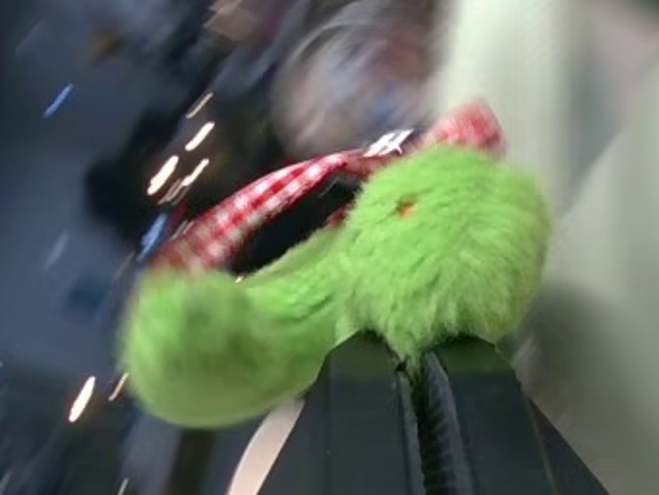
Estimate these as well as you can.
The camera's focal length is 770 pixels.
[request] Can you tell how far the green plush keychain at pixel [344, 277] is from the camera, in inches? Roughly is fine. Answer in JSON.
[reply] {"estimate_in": 4}
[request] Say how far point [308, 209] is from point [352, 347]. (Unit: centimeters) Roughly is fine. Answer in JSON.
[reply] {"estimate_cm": 3}
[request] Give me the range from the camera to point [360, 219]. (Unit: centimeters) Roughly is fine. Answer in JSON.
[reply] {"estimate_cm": 10}
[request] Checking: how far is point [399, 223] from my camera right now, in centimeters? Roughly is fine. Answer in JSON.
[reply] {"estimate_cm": 10}
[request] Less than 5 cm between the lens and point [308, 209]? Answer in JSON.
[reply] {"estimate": false}
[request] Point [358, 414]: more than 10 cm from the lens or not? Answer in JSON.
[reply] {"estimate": false}
